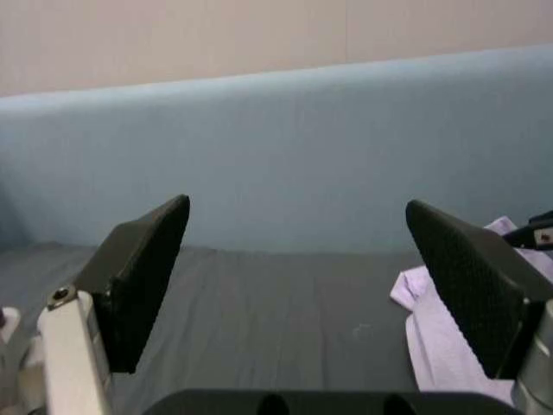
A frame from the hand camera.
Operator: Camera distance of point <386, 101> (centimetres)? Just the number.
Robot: 69.5
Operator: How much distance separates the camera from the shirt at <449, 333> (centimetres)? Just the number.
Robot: 39.0
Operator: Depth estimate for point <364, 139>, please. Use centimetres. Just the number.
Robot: 72.5
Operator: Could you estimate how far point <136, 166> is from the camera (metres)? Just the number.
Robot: 0.856
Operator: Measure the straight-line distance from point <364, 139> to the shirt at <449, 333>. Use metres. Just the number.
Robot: 0.428
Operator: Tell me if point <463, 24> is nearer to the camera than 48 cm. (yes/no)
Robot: No
